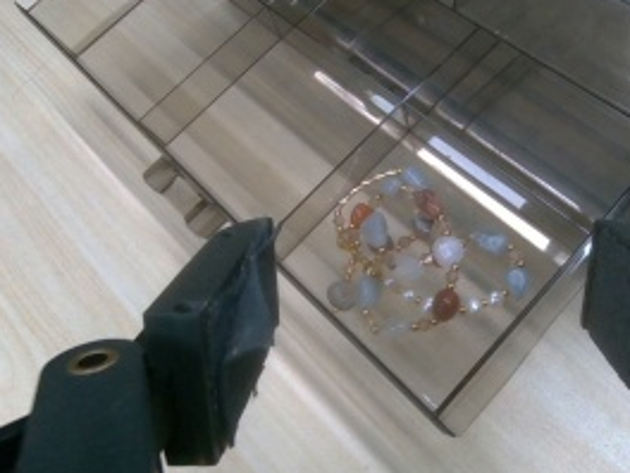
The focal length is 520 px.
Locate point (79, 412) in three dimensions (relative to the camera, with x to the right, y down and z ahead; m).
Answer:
(-0.025, 0.019, 0.060)

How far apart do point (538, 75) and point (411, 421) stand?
15.8 cm

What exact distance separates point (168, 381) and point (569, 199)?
0.174 metres

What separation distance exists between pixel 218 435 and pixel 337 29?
0.734 ft

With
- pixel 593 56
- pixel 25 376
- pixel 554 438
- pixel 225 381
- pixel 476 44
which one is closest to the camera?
pixel 225 381

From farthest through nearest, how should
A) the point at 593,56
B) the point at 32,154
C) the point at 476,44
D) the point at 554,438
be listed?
1. the point at 32,154
2. the point at 476,44
3. the point at 554,438
4. the point at 593,56

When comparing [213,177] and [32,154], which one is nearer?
[213,177]

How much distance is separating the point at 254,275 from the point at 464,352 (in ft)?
0.369

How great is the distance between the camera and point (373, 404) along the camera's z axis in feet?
0.581

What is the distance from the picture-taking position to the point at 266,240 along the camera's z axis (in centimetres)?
9.7

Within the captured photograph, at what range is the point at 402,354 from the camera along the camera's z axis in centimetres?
18.2

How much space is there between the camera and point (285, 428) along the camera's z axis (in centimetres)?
18.0

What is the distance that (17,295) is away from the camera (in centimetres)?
22.3

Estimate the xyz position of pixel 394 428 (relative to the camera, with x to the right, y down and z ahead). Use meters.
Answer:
(0.027, 0.064, 0.172)

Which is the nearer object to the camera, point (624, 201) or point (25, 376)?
point (624, 201)

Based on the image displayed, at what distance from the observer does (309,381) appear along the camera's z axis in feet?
0.607

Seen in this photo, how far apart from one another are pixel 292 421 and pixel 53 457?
0.134 meters

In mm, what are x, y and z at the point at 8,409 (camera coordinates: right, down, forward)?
(-108, 62, 203)

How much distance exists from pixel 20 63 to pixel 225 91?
11.6 centimetres

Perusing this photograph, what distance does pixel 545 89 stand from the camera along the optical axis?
21.7cm

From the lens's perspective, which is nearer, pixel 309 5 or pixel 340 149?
pixel 340 149

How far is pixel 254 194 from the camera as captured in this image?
0.223 meters

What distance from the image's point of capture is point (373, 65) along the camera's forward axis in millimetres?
241
